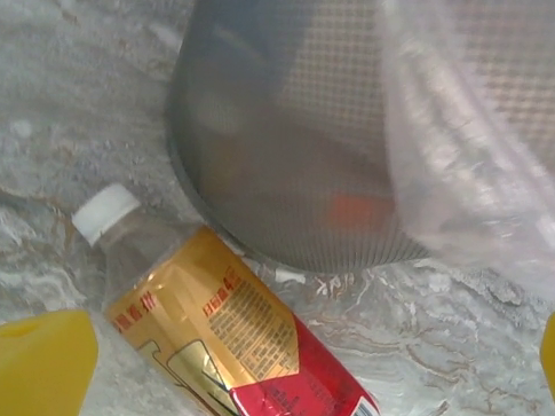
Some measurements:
Q1. Right or left: which way would the white cap at 113,202 need to move to be horizontally centred in the frame?
A1. Right

Q2. To avoid a collision with the bottle at 184,299, should the gripper sidestep left or right?
A2. Right

Q3. Looking at this image, if the gripper moves 200 millimetres forward, will the fingertips stop short of the bottle at 184,299?
A3. No

